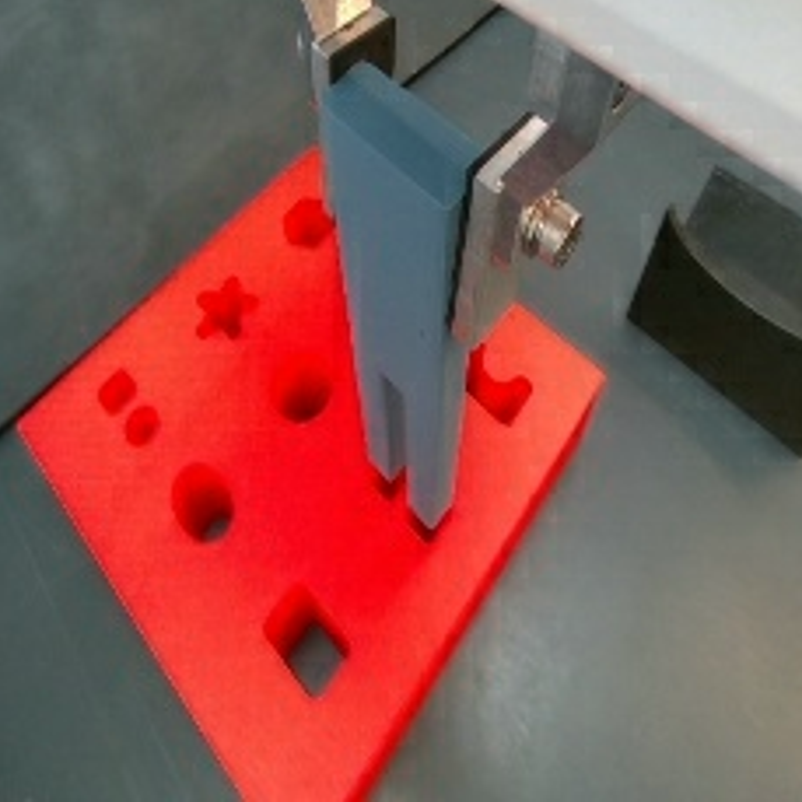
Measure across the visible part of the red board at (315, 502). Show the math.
Physical size: about 23.0 cm
Edges: (103, 343), (467, 617)
Size in the image = sqrt((467 - 103)^2 + (617 - 343)^2) = 456 px
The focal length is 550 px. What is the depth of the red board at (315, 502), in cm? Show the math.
Distance = focal length * physical size / size in the image = 550 * 23.0 / 456 = 27.7 cm
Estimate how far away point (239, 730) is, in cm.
22.5
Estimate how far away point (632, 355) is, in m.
0.357
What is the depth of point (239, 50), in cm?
41.5
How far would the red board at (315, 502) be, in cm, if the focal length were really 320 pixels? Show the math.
Distance = focal length * physical size / size in the image = 320 * 23.0 / 456 = 16.1 cm
